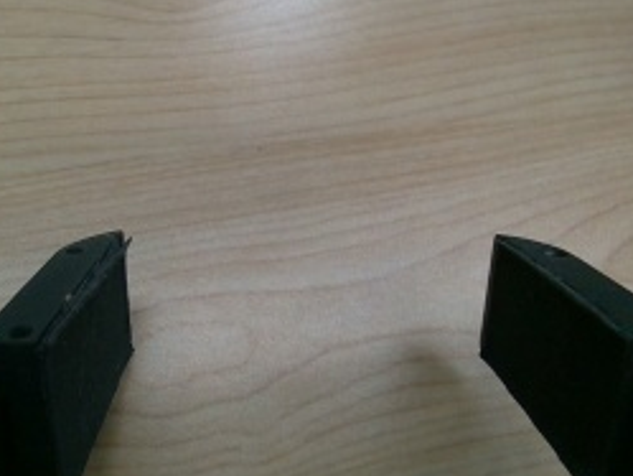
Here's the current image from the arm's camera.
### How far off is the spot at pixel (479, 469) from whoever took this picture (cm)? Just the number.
11

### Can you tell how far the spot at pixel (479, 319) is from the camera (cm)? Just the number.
12

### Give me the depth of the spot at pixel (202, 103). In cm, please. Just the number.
14

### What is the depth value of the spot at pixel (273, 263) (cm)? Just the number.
12

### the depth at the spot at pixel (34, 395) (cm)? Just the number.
6

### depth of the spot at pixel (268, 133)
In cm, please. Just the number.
14

